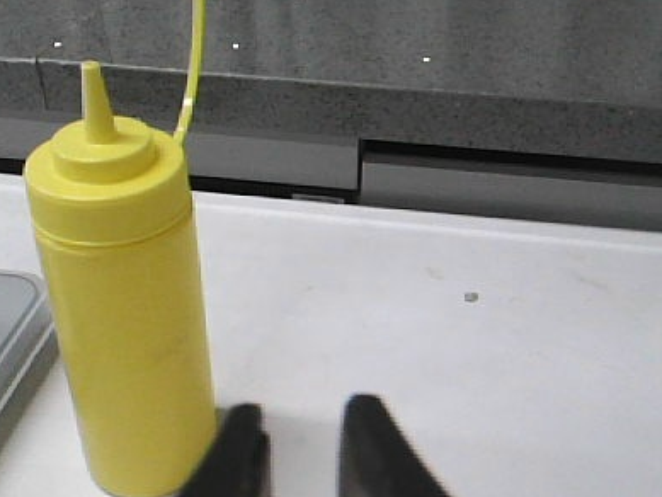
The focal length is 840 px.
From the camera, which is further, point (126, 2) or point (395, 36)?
point (126, 2)

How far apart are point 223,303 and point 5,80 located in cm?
23.2

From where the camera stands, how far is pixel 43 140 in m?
0.61

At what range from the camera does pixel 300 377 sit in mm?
456

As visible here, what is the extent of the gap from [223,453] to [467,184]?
19.76 inches

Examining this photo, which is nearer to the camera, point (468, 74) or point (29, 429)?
point (29, 429)

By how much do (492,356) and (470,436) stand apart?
6.1 centimetres

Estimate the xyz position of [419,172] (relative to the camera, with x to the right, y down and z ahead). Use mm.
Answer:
(61, -53, 583)

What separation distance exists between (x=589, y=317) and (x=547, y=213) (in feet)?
0.35

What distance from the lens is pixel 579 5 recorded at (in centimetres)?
65.8

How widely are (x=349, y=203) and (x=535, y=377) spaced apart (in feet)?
0.68

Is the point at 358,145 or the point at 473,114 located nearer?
the point at 473,114

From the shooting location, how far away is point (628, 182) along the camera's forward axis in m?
0.56

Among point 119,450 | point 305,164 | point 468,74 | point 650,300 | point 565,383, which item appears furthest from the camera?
point 305,164

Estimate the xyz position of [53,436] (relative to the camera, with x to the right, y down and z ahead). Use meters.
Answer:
(-0.138, 0.093, 0.415)

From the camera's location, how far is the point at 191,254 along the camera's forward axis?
33.4cm

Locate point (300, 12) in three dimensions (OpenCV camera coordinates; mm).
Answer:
(-24, -182, 645)

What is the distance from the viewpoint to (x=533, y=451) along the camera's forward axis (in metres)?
0.41

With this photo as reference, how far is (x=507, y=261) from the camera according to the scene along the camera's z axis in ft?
1.78

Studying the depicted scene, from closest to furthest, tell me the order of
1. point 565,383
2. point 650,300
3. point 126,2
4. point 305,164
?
point 565,383
point 650,300
point 305,164
point 126,2

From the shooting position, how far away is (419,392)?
0.45m

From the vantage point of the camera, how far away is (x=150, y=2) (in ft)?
2.17

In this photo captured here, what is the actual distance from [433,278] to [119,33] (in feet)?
0.95
